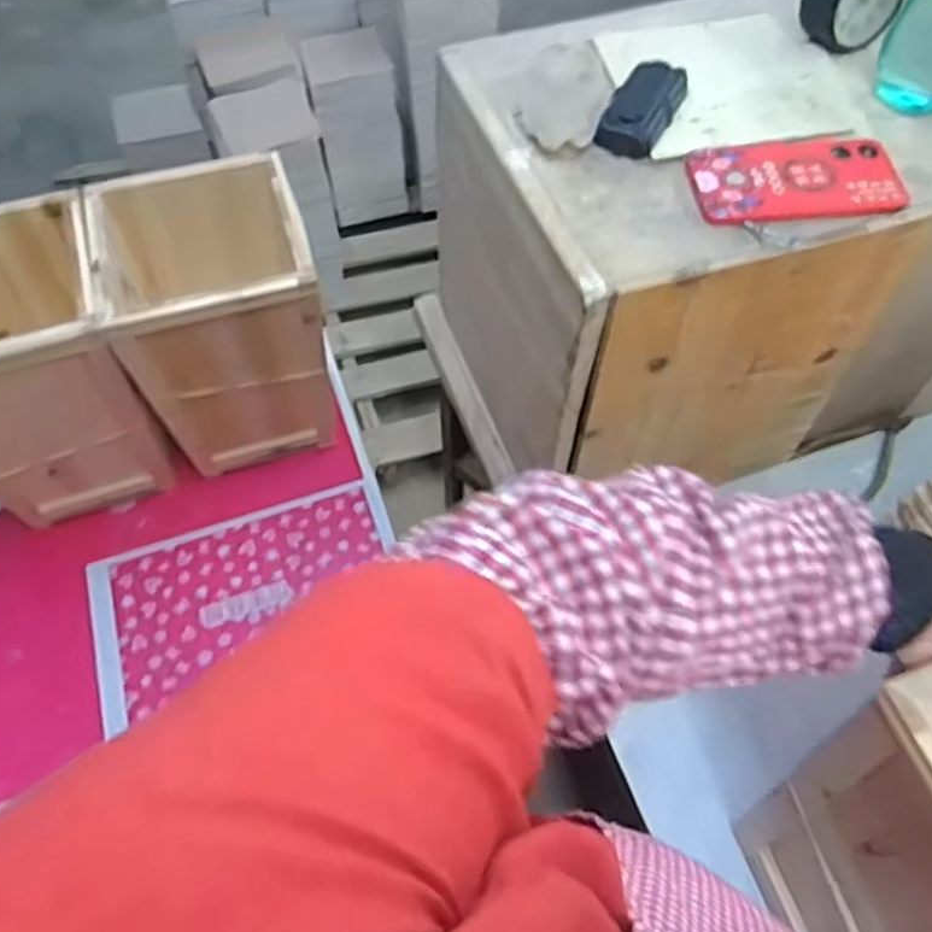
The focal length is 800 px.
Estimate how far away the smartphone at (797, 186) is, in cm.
63.8
